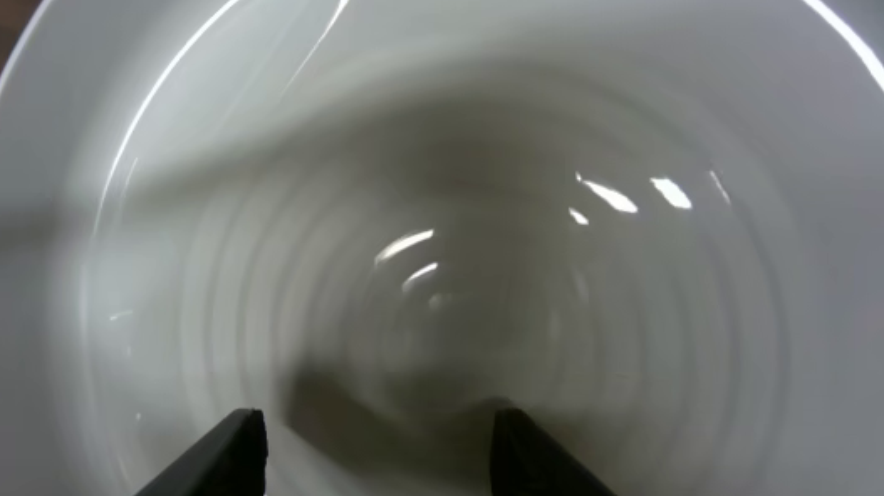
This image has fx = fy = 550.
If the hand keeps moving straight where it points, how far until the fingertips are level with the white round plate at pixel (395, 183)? About 3.0 cm
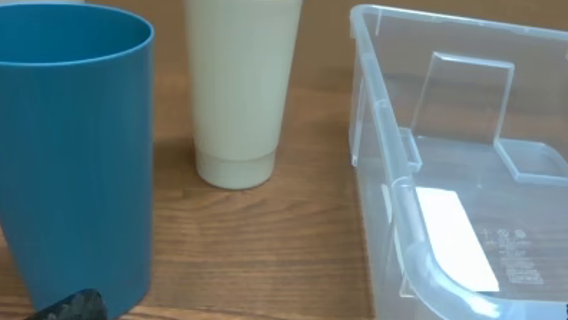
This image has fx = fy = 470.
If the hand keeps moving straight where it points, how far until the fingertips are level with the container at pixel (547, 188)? About 33.2 cm
